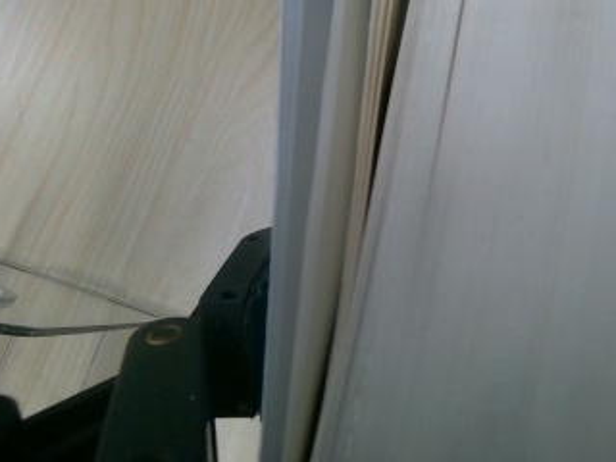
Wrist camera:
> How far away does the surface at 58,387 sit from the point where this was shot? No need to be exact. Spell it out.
Twenty-eight centimetres
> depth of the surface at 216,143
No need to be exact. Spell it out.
Thirty centimetres
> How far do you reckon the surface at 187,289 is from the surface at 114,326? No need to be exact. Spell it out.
Five centimetres
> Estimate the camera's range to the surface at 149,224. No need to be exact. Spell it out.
Thirty centimetres
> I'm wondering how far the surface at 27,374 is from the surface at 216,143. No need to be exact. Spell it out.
Nineteen centimetres
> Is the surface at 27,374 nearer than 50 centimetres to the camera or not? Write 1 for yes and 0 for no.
1
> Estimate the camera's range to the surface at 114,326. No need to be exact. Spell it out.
Twenty-nine centimetres
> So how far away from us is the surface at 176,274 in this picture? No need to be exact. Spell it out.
Twenty-nine centimetres
